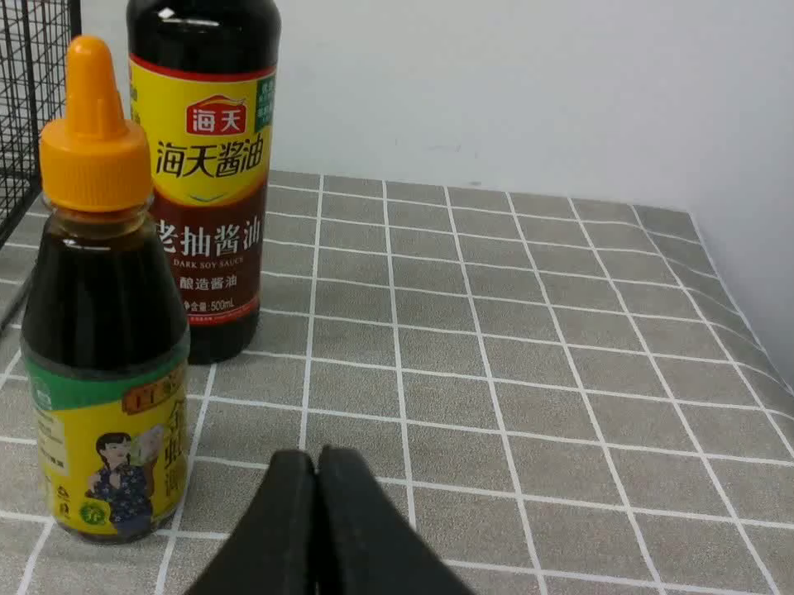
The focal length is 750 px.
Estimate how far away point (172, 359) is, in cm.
25.5
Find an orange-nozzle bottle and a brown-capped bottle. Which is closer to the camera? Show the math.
Orange-nozzle bottle: at (103, 330), depth ≈ 23.4 cm
Brown-capped bottle: at (206, 181), depth ≈ 32.3 cm
Comparison: 23.4 < 32.3
Closer to the camera: orange-nozzle bottle
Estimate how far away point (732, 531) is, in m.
0.328
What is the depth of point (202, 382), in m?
0.376
